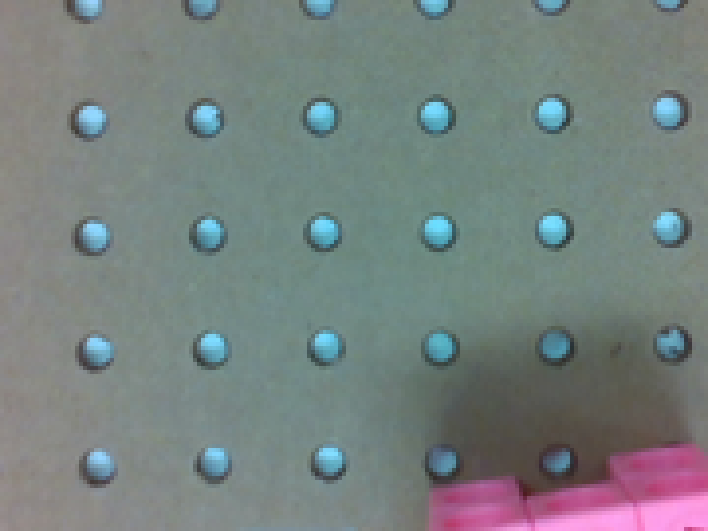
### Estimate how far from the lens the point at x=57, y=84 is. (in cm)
26.6 cm

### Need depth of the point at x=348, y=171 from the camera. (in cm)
26.2 cm

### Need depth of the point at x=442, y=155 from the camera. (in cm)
26.1 cm

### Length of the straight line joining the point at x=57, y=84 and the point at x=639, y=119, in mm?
126 mm

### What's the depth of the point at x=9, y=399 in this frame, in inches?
10.6 in

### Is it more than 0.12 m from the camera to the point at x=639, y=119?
yes

